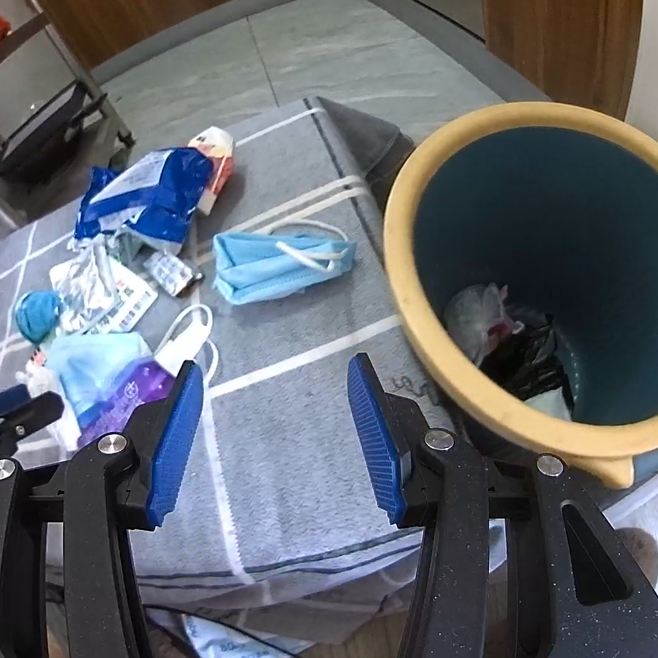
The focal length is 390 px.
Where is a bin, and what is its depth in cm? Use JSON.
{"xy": [558, 204], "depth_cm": 27.7}
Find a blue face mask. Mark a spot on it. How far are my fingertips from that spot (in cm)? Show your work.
Where the fingertips would meet: pixel (280, 380), depth ≈ 12.9 cm
Blue face mask: pixel (257, 267), depth ≈ 23.9 cm
Ahead = object depth − fingertip depth = 23.9 − 12.9 = 11.0 cm
Right of the fingertips ≈ -1.3 cm
Down from the fingertips ≈ -4.0 cm
Straight-line distance = √(ahead² + right² + down²) = √(11.0² + (-1.3)² + (-4.0)²) = 11.8 cm
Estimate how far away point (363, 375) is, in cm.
10.5
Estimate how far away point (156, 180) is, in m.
0.290
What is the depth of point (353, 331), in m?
0.226
